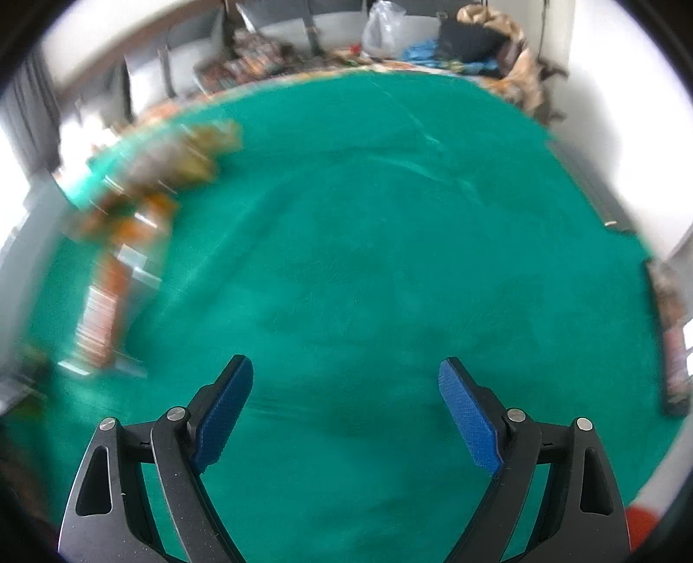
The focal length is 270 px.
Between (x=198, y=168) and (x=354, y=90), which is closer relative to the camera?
(x=198, y=168)

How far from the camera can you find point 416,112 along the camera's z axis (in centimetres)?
26.9

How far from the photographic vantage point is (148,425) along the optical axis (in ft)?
0.201

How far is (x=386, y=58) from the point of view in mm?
786

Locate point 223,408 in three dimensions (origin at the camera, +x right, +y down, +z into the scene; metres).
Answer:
(-0.041, 0.042, 0.079)

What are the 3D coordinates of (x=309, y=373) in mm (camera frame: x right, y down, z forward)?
(-16, 41, 121)

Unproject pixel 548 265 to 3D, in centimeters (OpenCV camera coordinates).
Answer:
(14.0, -1.4, 14.2)

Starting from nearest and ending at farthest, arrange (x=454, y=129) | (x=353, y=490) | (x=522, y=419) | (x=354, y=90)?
(x=522, y=419), (x=353, y=490), (x=454, y=129), (x=354, y=90)

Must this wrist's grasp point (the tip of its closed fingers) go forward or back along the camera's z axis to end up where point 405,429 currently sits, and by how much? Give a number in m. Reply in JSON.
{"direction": "back", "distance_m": 0.025}

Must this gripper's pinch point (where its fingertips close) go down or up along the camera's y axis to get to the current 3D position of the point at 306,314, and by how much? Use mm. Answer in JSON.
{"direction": "up", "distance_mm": 22}

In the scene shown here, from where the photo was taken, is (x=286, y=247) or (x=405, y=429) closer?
(x=405, y=429)

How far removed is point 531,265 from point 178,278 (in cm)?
23.5

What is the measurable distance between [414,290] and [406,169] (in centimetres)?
11.4

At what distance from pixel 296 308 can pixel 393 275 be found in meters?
0.056

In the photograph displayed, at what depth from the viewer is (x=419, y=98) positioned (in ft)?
0.996

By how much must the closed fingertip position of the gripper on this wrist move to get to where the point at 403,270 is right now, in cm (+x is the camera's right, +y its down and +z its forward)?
(3.3, -4.6, 1.8)

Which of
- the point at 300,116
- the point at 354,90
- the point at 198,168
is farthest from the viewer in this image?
the point at 354,90

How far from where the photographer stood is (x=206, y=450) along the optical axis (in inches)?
2.37

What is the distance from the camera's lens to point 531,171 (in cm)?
19.9

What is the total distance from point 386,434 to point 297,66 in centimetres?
100.4

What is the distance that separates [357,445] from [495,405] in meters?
0.061

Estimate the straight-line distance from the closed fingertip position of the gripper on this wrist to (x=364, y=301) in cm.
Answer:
3.2

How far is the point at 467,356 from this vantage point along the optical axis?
11.8 cm

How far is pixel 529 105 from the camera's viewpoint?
0.645 metres

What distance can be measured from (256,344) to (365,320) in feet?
0.188

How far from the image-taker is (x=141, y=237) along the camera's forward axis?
179 mm

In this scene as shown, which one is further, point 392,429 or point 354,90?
point 354,90
